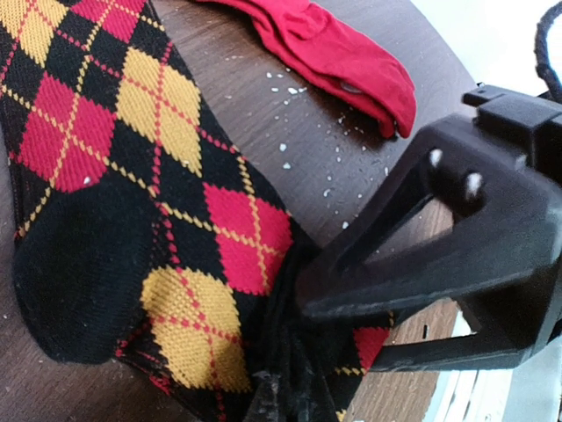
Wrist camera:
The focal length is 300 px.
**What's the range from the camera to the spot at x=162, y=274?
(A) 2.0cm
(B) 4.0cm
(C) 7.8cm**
C

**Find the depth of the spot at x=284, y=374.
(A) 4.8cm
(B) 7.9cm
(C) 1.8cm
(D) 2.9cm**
B

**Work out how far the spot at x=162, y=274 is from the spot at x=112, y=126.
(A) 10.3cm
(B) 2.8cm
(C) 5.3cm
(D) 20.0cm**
C

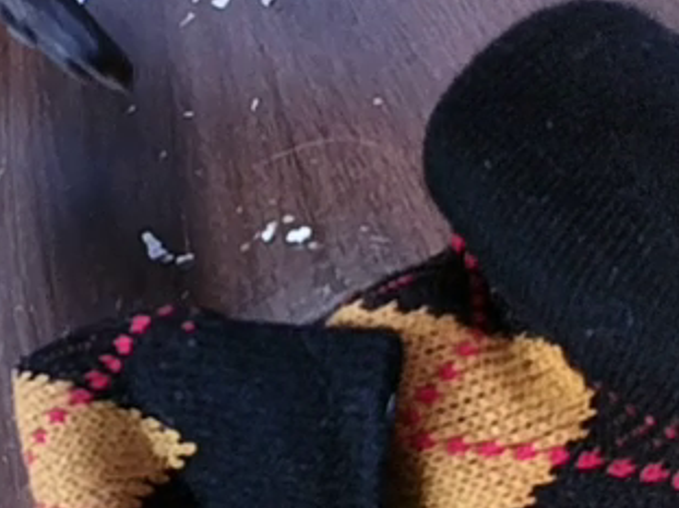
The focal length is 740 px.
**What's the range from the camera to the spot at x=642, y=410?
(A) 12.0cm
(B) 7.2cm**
B

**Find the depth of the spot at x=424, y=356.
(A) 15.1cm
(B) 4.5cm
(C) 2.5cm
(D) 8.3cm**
D

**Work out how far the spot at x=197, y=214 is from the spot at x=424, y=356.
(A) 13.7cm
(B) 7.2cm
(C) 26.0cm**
B

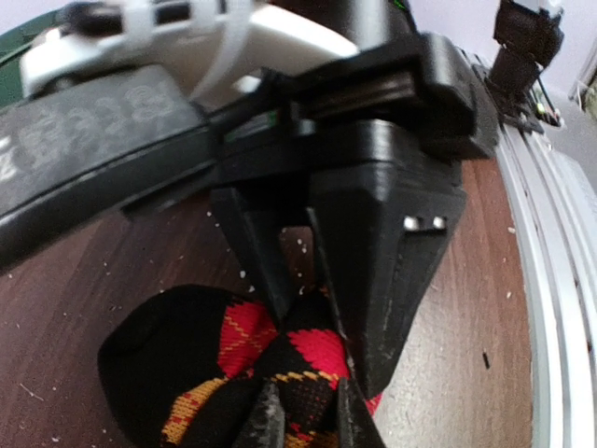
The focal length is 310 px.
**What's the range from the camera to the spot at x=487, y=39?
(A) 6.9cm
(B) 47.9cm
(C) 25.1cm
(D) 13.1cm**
B

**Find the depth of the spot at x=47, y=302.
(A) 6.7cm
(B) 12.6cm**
B

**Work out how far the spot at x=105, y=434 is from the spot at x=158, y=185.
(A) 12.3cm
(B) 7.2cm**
A

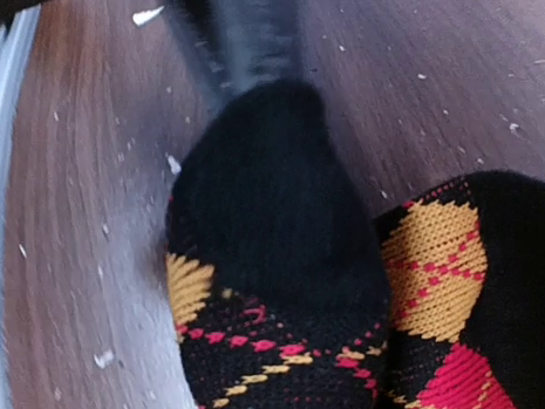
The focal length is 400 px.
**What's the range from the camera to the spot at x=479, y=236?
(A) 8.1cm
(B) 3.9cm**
A

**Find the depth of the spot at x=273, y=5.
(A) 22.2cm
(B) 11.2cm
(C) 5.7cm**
C

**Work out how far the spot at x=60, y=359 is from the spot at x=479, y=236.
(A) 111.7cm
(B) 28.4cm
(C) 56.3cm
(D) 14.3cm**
D

